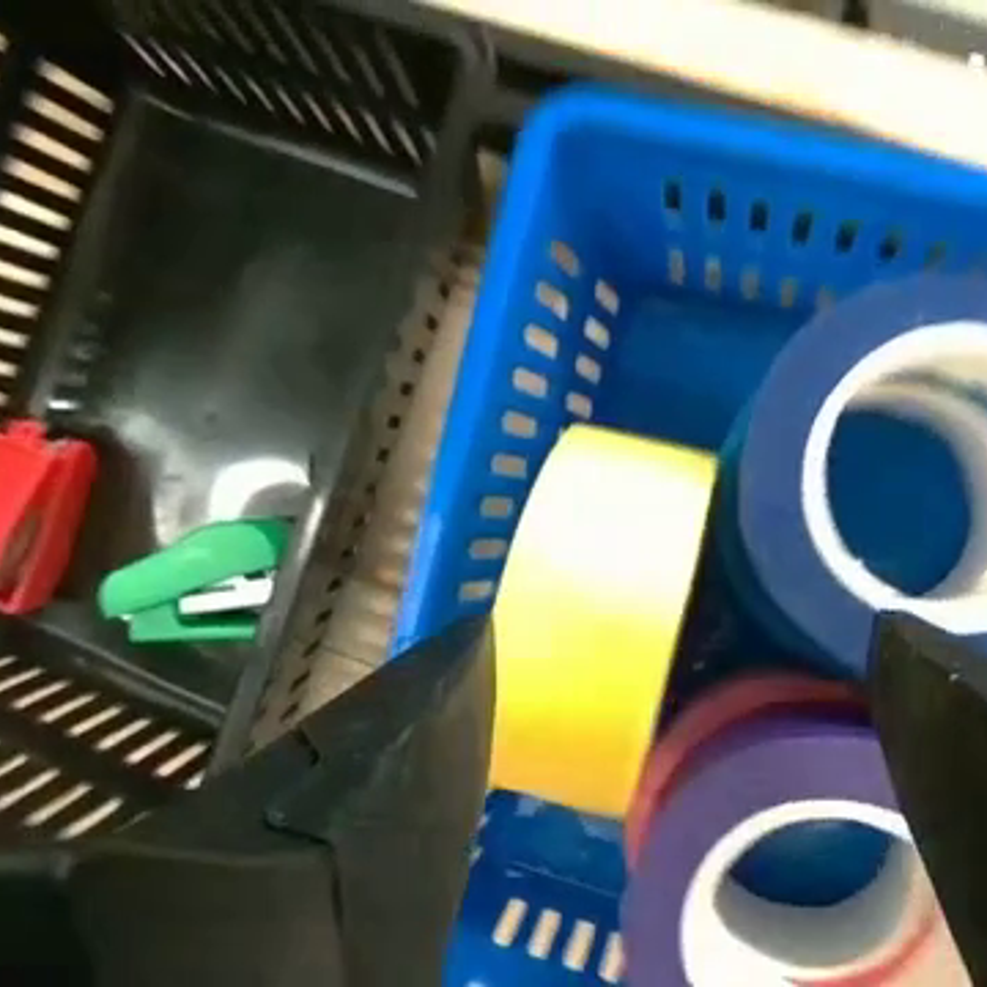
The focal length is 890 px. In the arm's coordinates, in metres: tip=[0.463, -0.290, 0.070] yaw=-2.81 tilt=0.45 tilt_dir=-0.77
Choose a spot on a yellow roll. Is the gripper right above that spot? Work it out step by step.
Yellow roll: pixel (596, 618)
Going straight down, the gripper lands at: (705, 640)
Gap right in the image ≈ -0.014 m
Gap up in the image ≈ 0.003 m
Image right, in the arm's axes = (cos(yaw), sin(yaw)) = (cos(-2.81), sin(-2.81)) = (-0.946, -0.326)
Image up, in the arm's axes = (-sin(yaw), cos(yaw)) = (0.326, -0.946)
Move = gap right × image right + gap up × image up = -0.014 × (-0.946, -0.326) + 0.003 × (0.326, -0.946) = (0.014, 0.002) m
Target = tip + move = (0.463, -0.290) + (0.014, 0.002) = (0.477, -0.288) m
Distance to move = √(0.014² + 0.002²) = 0.014 m
Lined up (within 0.02 m)? 0.014 < 0.02, so yes
